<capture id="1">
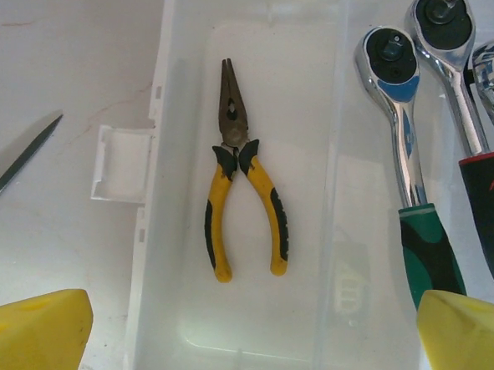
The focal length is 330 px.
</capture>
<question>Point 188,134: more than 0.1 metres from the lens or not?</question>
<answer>yes</answer>
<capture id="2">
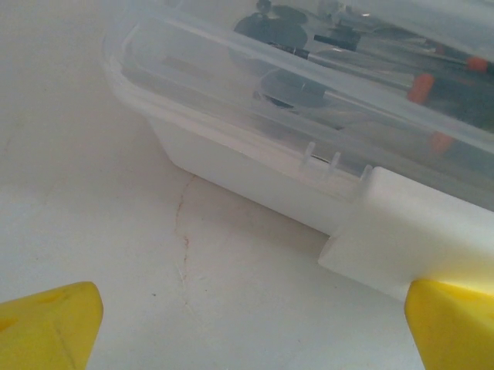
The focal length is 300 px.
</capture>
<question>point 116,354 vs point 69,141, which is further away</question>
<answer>point 69,141</answer>
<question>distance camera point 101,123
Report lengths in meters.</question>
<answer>approx. 0.190 metres</answer>
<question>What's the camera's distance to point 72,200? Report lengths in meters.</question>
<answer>approx. 0.170 metres</answer>
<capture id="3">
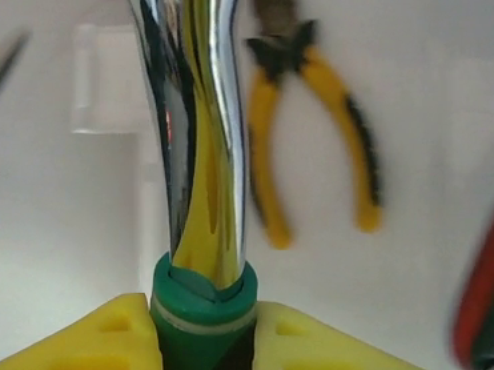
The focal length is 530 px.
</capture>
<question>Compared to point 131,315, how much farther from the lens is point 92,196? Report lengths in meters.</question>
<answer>approx. 0.187 metres</answer>
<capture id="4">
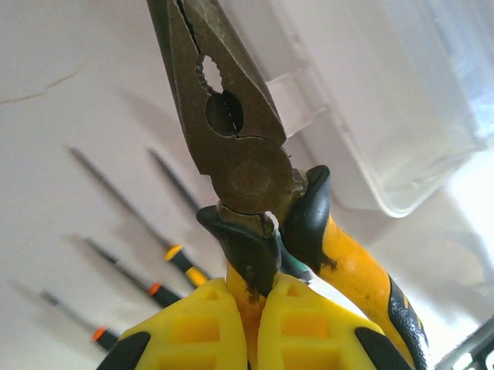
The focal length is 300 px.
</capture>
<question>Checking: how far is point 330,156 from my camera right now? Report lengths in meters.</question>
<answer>approx. 0.286 metres</answer>
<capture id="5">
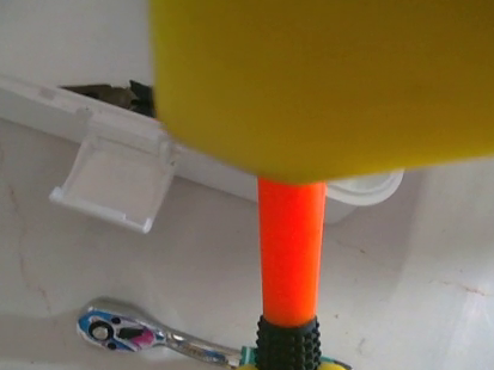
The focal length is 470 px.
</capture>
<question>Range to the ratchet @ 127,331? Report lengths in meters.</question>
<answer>approx. 0.245 metres</answer>
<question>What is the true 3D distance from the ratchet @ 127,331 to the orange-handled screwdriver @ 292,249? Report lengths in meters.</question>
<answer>approx. 0.195 metres</answer>
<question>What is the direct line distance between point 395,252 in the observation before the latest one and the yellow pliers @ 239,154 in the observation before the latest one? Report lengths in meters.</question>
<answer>approx. 0.330 metres</answer>
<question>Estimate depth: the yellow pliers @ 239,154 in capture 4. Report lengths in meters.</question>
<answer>approx. 0.070 metres</answer>
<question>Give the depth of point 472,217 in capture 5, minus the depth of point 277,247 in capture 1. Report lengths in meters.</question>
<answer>0.074 metres</answer>
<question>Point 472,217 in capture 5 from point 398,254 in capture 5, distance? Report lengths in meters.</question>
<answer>approx. 0.060 metres</answer>
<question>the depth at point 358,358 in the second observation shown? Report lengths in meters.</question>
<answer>approx. 0.141 metres</answer>
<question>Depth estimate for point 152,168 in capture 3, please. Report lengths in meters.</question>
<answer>approx. 0.189 metres</answer>
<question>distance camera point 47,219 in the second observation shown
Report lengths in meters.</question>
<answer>approx. 0.165 metres</answer>
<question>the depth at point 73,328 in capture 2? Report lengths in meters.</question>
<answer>approx. 0.082 metres</answer>
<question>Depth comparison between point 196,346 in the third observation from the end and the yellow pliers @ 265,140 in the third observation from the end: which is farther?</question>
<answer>the yellow pliers @ 265,140 in the third observation from the end</answer>
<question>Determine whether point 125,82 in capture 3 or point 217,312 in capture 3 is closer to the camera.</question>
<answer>point 217,312 in capture 3</answer>
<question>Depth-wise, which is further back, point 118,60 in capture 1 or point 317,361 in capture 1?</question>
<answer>point 118,60 in capture 1</answer>
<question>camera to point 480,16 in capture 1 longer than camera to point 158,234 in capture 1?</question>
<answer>yes</answer>
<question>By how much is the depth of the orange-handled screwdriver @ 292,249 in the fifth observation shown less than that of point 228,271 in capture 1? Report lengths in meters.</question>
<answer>0.155 metres</answer>
